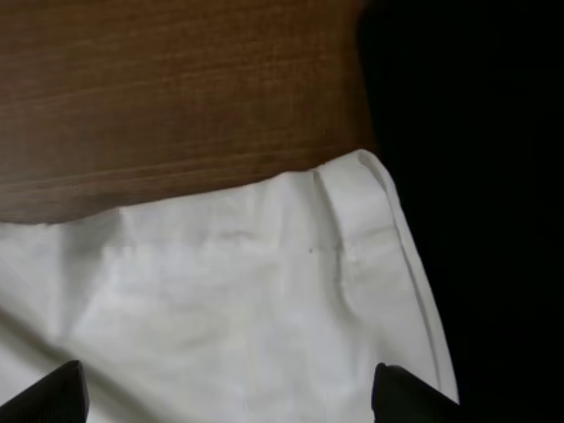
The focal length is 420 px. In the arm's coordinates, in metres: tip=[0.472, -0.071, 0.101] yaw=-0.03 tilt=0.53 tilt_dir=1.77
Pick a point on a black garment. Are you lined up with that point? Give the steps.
Black garment: at (504, 79)
Spot straight below the gripper: (268, 324)
Gap right in the image ~ 0.102 m
Gap up in the image ~ 0.108 m
Image right, in the arm's axes = (cos(yaw), sin(yaw)) = (cos(-0.03), sin(-0.03)) = (1.000, -0.030)
Image up, in the arm's axes = (-sin(yaw), cos(yaw)) = (0.030, 1.000)
Move = gap right * image right + gap up * image up = 0.102 * (1.000, -0.030) + 0.108 * (0.030, 1.000) = (0.105, 0.105) m
Goal = tip + move = (0.472, -0.071) + (0.105, 0.105) = (0.577, 0.034) m
Length of the move = sqrt(0.105**2 + 0.105**2) = 0.148 m
Lined up (within 0.02 m)? 0.148 >= 0.02, so no
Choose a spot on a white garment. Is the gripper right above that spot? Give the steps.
White garment: at (230, 300)
Spot straight below the gripper: (268, 324)
Gap right in the image ~ -0.018 m
Gap up in the image ~ 0.010 m
Image right, in the arm's axes = (cos(yaw), sin(yaw)) = (cos(-0.03), sin(-0.03)) = (1.000, -0.030)
Image up, in the arm's axes = (-sin(yaw), cos(yaw)) = (0.030, 1.000)
Move = gap right * image right + gap up * image up = -0.018 * (1.000, -0.030) + 0.010 * (0.030, 1.000) = (-0.018, 0.011) m
Goal = tip + move = (0.472, -0.071) + (-0.018, 0.011) = (0.454, -0.060) m
Length of the move = sqrt((-0.018)**2 + 0.011**2) = 0.021 m
Lined up (within 0.02 m)? 0.021 >= 0.02, so no
